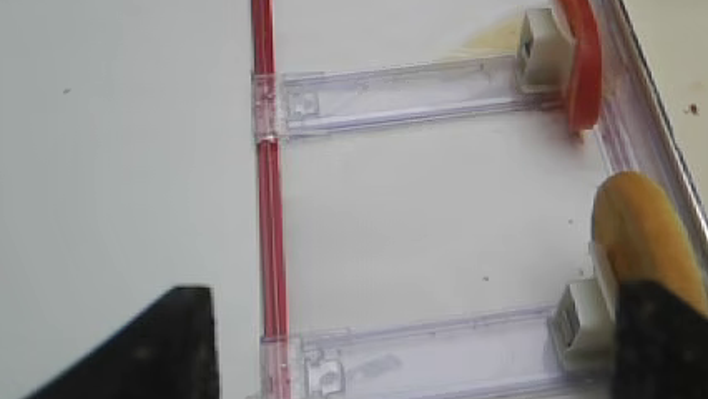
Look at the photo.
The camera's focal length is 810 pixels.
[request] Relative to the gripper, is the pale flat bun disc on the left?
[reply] No.
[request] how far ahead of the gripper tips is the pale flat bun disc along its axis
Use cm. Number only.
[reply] 12.4
